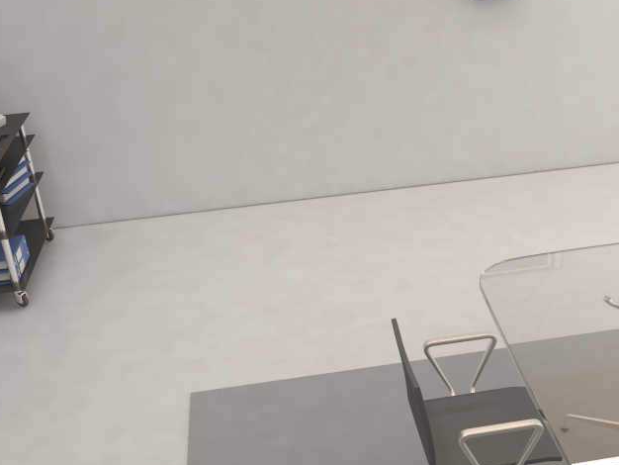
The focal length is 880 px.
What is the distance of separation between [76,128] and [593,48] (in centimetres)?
350

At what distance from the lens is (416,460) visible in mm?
3646

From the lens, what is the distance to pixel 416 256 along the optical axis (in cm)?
524

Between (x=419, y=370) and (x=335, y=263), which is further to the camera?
(x=335, y=263)

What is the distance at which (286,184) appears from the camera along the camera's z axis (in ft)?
20.0

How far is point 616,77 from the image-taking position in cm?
597

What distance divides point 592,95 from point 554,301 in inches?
124

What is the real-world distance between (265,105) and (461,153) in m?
1.42

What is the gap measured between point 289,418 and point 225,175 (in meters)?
2.42

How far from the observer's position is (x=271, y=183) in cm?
608

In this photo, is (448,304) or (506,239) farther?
(506,239)

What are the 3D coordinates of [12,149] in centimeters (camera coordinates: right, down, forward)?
(-178, -50, 542)

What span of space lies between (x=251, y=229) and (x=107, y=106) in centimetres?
121

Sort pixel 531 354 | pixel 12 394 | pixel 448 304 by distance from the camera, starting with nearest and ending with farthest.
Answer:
pixel 531 354
pixel 12 394
pixel 448 304

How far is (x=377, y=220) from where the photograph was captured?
5.75 meters

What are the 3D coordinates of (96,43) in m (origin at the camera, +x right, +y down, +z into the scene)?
(-1.32, -1.18, 5.56)

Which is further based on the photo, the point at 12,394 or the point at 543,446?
the point at 12,394

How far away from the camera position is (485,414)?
3.21 meters

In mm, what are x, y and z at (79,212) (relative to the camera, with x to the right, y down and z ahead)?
(-1539, -139, 6044)

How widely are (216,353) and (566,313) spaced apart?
1958 mm

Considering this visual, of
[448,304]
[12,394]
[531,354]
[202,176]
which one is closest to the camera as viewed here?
[531,354]

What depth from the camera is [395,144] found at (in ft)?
19.8

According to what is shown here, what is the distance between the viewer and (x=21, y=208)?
5.26m
